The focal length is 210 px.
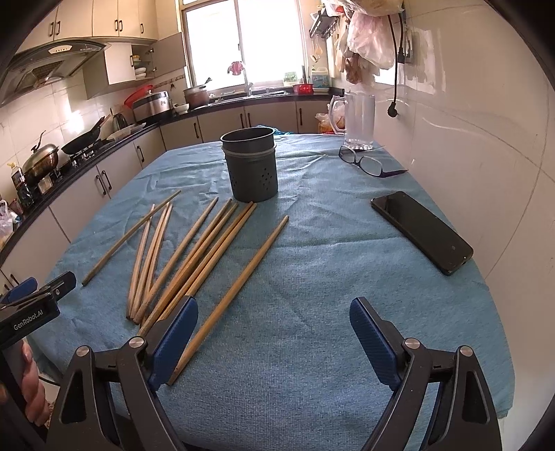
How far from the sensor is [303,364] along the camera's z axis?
14.3cm

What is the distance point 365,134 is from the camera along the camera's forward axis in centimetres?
45.6

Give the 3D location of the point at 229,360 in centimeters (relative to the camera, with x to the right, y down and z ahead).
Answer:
(-3.6, 9.7, 14.9)

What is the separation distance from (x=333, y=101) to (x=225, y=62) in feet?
5.943

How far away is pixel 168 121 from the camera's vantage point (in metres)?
1.350

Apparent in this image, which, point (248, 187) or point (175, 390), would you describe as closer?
point (175, 390)

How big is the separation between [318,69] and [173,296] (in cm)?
194.0

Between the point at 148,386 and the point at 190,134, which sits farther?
the point at 190,134

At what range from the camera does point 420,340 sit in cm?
13.8

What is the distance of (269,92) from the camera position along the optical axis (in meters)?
1.554

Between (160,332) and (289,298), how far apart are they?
0.437ft

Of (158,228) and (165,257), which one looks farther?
(158,228)

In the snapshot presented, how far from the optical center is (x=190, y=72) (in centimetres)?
150.6

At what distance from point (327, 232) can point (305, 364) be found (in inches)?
6.34

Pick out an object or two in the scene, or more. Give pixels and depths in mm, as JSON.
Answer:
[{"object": "phone", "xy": [421, 231], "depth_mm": 228}, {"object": "dark holder", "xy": [250, 165], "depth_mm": 279}, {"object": "chopsticks", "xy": [175, 256], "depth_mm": 236}]

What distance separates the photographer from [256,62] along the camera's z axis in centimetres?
148.5

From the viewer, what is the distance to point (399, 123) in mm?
564

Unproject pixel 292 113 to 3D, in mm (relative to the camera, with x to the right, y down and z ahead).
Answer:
(132, -883, 1303)
